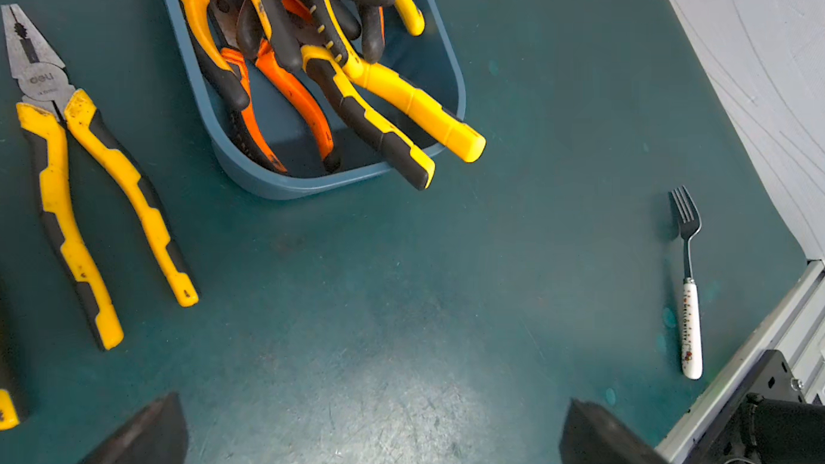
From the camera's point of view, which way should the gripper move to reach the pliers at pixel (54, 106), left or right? left
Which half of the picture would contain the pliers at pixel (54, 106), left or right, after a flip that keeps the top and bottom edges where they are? right
